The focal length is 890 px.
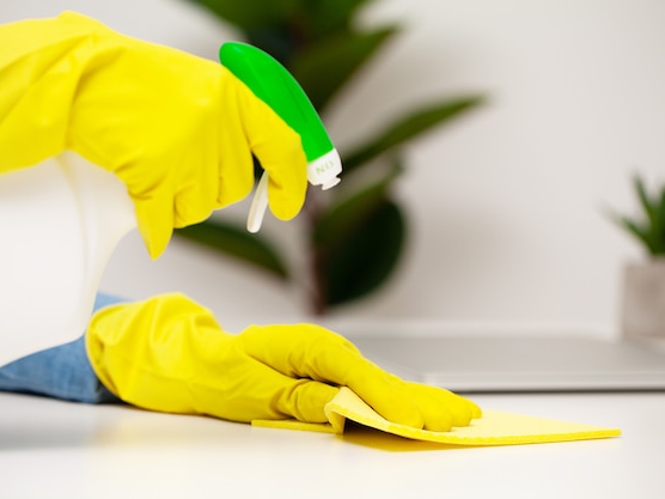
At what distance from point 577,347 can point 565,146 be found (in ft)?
3.37

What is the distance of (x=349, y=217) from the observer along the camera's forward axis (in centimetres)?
173

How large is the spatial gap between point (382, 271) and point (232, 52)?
4.35 feet

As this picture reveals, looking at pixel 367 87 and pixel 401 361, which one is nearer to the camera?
pixel 401 361

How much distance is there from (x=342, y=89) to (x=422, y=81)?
0.30 metres

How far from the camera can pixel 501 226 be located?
6.86 ft

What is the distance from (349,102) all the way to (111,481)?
1595mm

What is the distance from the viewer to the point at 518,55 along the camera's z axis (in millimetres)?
2128

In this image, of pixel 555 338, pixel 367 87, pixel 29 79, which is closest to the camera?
pixel 29 79

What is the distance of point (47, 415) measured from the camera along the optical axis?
71 cm

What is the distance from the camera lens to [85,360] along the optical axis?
0.78 meters

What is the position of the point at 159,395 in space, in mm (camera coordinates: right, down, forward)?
(-140, 118, 723)

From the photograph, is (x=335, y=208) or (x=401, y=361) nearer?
(x=401, y=361)

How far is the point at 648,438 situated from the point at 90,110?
460 mm

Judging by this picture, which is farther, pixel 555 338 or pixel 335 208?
pixel 335 208

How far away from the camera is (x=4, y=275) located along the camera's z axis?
1.69ft

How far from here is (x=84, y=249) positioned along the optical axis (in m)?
0.54

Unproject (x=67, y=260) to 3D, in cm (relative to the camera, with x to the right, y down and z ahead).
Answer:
(-16, 1, 53)

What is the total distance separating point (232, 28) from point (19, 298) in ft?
4.39

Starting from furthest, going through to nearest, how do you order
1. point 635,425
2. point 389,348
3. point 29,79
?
point 389,348
point 635,425
point 29,79

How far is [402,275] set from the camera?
2035mm

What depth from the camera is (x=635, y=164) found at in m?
2.17

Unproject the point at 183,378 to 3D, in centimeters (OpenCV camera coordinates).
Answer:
(-12, 10, 70)
